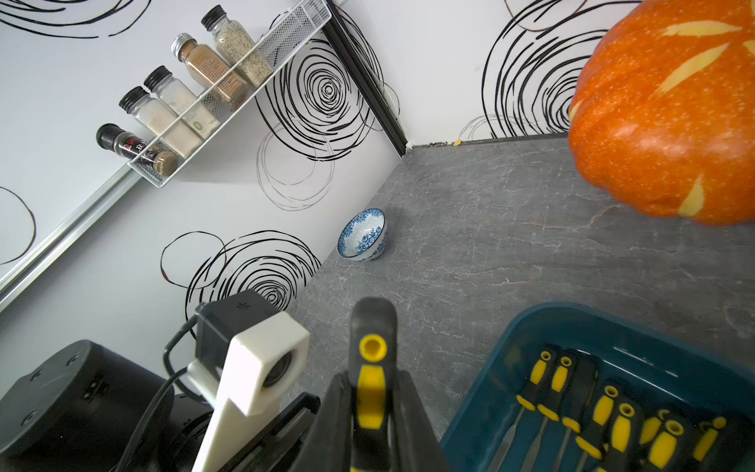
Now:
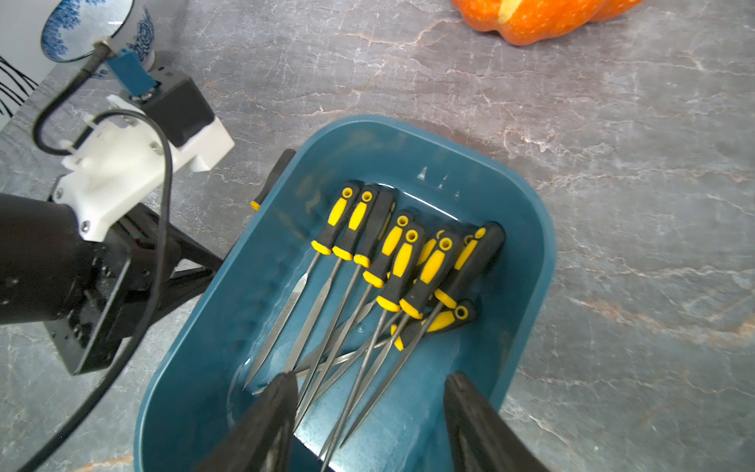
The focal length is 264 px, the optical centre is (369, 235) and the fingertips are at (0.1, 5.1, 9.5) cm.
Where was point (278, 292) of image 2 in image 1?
[489, 438]
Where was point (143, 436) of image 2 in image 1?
out of view
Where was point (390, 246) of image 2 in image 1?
[601, 415]
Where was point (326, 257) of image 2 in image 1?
[532, 413]
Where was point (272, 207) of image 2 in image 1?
[488, 374]
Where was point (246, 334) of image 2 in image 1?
[466, 470]
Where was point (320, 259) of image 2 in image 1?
[526, 414]
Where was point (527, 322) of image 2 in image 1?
out of view
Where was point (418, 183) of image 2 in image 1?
[621, 354]
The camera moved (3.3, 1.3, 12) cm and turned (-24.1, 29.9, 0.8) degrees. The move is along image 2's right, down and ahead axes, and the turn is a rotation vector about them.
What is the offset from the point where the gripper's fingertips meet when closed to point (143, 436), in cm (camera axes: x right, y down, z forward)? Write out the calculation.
Same point in image 1: out of view, so can't triangulate
Depth: about 14.3 cm
Right of the camera: about -12.3 cm
Down from the camera: about 10.2 cm
Offset = (right, down, depth) - fingertips = (-12.3, 10.2, 14.3) - (0.1, 5.1, 9.5) = (-12.4, 5.1, 4.8) cm
Between the fingers? no
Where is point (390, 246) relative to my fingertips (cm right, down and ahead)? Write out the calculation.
Same point in image 1: (601, 415)
Lens distortion: small, but non-square pixels can throw off triangulation
Depth: about 20.0 cm
Right of the camera = (x - centre x) * depth / focal length = (390 - 369) * 20.0 / 264 = 1.6 cm
Down from the camera = (y - centre y) * depth / focal length = (246 - 235) * 20.0 / 264 = 0.8 cm
Offset = (right, down, depth) - fingertips = (1.6, 0.8, 20.0) - (0.1, 5.1, 9.5) = (1.5, -4.3, 10.5) cm
Between the fingers? no
